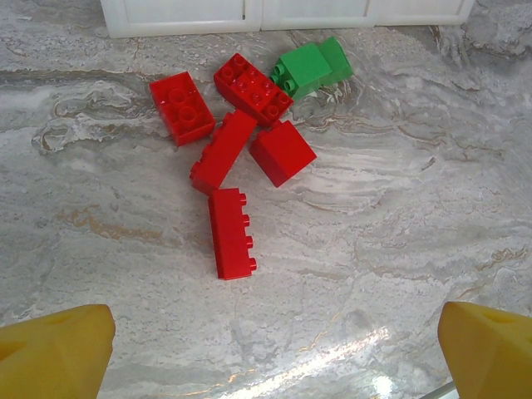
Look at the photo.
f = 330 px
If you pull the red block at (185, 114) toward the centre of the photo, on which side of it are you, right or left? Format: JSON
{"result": "right"}
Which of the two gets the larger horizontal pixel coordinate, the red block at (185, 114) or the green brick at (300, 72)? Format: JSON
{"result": "the green brick"}
